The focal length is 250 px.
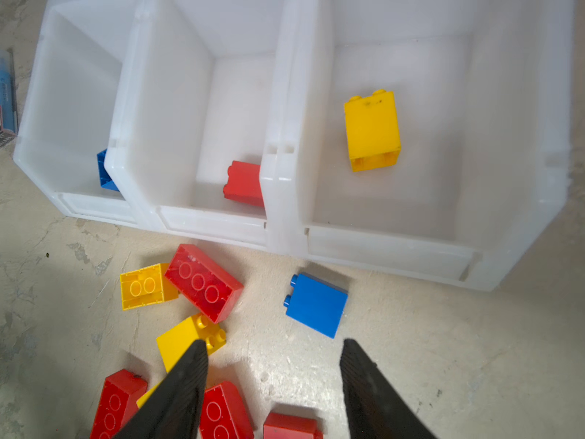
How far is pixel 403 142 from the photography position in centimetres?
19.3

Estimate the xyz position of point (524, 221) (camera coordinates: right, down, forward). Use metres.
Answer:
(0.101, 0.001, 0.116)

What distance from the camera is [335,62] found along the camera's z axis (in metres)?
0.210

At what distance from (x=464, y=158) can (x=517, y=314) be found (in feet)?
0.331

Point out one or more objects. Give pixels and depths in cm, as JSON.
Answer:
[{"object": "yellow binned brick", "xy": [372, 131], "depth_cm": 16.7}, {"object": "blue two-stud brick", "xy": [317, 304], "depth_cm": 18.6}]

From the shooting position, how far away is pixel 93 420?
0.242m

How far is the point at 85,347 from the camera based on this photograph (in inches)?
9.98

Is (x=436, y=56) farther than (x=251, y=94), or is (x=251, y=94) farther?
(x=251, y=94)

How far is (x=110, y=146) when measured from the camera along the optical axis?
0.168 m

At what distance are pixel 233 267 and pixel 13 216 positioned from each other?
0.338 meters

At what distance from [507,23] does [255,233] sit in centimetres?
18.4

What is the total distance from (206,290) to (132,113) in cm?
13.7

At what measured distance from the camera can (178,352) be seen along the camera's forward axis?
19.2 centimetres

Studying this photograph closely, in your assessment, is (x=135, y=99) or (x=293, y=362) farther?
(x=293, y=362)

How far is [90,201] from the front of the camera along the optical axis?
21.6 centimetres

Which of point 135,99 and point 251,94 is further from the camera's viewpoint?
point 251,94

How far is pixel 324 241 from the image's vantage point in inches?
6.39

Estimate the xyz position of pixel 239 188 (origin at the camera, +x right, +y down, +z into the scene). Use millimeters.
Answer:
(-46, -24, 206)
